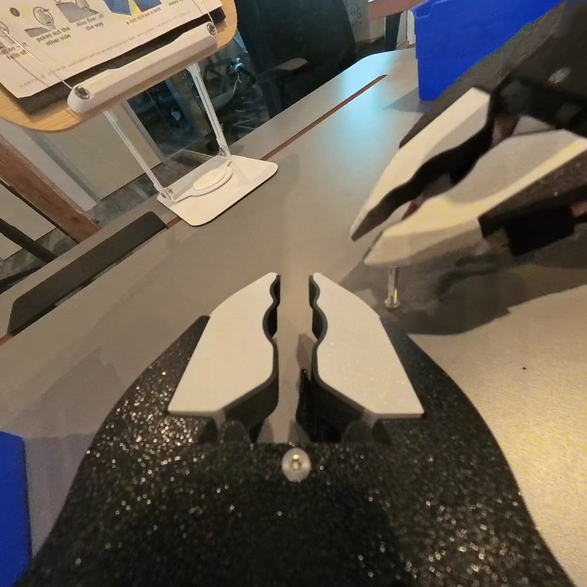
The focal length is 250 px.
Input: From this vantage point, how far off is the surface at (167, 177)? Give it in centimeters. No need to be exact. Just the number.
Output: 278
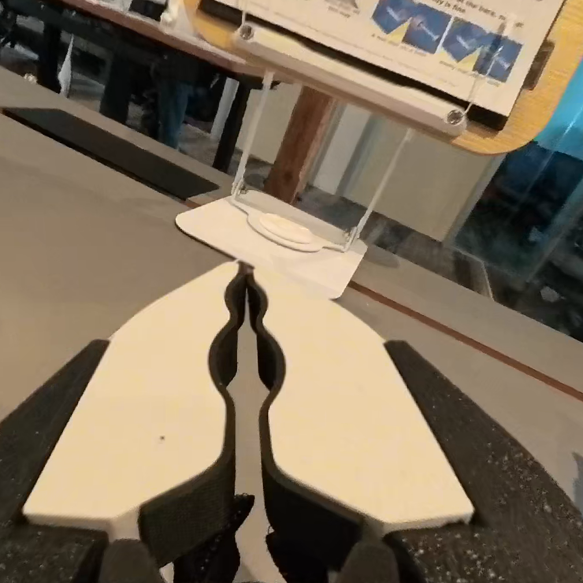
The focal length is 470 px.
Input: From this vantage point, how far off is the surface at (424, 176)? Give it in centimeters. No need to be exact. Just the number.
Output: 373
